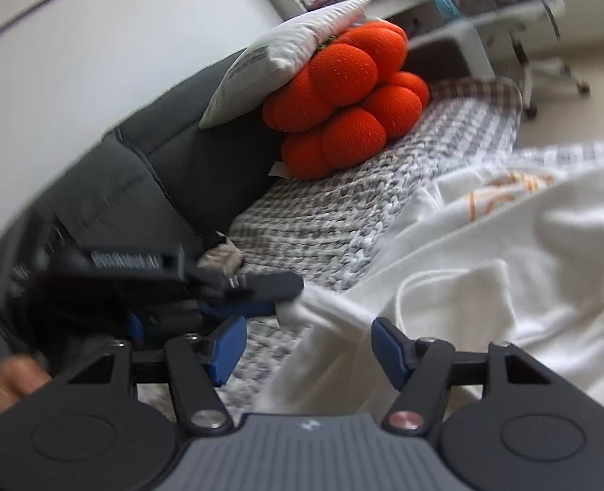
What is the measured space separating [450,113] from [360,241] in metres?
0.405

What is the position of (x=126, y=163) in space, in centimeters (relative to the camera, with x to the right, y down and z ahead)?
(-44.6, -20.6, 75.6)

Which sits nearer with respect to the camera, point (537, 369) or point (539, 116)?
point (537, 369)

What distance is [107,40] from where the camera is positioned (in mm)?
865

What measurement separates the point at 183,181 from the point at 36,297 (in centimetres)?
71.0

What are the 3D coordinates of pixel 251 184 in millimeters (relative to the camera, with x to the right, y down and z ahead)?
(-130, -155, 852)

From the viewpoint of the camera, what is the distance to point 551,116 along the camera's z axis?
3.388 ft

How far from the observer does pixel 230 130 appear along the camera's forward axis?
2.769ft

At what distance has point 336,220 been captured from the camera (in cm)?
52.1

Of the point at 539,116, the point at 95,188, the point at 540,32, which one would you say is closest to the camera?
the point at 95,188

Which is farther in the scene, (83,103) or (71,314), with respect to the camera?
(83,103)

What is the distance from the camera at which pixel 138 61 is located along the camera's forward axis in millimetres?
945

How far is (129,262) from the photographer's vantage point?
0.150 m

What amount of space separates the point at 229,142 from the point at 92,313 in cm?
74.7

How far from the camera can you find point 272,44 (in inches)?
22.12

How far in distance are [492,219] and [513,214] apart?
1.9cm

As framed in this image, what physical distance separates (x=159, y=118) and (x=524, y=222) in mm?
897

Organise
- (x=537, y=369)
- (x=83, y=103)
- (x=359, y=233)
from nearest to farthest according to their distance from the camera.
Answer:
(x=537, y=369) < (x=359, y=233) < (x=83, y=103)

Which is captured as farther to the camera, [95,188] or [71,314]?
[95,188]

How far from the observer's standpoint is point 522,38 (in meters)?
1.429

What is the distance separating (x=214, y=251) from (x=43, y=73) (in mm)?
916

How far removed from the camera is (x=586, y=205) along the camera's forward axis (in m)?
0.186

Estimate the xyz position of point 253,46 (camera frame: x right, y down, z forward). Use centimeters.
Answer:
(-10.2, -40.7, 60.1)
